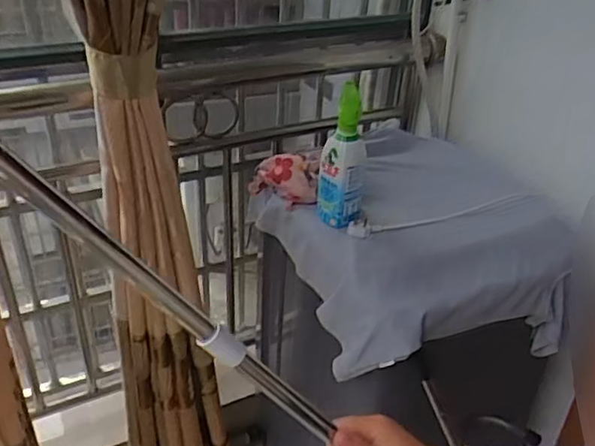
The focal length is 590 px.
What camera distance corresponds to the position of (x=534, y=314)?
1.04 m

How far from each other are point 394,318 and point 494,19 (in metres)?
0.84

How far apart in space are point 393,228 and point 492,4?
2.134ft

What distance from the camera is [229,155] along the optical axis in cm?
157.4

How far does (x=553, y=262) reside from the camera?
104.2 centimetres

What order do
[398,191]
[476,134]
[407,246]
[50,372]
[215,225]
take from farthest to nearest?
[215,225], [50,372], [476,134], [398,191], [407,246]

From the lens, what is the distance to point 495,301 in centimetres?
98.1

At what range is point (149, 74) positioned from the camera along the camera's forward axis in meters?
0.95

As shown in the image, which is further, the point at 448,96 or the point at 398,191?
the point at 448,96

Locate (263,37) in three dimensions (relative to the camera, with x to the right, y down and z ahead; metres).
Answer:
(-0.079, -0.428, 1.362)

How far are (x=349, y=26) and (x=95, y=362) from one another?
1.18 m

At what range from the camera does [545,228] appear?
109.6cm

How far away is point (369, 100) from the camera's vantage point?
1.82m

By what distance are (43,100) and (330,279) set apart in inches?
25.33

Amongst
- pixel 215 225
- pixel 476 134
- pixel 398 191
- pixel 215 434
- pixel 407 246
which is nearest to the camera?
pixel 407 246

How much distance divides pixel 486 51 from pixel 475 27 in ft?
0.21

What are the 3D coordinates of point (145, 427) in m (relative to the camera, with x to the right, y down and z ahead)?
(-0.344, 0.463, 1.339)

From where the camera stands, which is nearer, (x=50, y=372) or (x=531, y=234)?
(x=531, y=234)

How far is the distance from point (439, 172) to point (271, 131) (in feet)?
1.33

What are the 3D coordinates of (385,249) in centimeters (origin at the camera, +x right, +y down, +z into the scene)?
(15.0, 4.5, 100.6)

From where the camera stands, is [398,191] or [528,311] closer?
[528,311]

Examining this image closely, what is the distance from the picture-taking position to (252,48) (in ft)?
4.43

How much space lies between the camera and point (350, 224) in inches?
40.77
